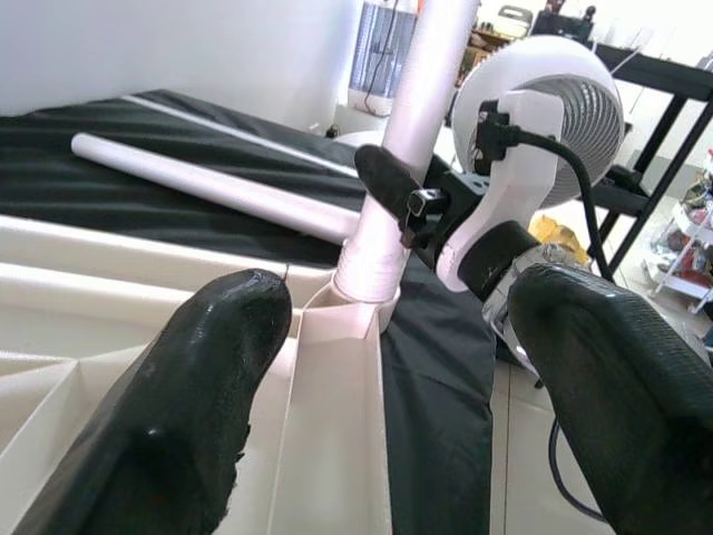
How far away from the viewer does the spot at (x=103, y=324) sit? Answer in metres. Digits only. 0.331
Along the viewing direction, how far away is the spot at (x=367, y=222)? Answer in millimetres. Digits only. 348
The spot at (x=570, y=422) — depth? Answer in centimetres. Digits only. 8.0
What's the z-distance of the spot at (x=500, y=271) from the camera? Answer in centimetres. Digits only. 26.6
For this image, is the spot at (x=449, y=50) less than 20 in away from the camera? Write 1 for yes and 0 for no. 1
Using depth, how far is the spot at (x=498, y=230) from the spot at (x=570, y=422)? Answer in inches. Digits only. 7.9
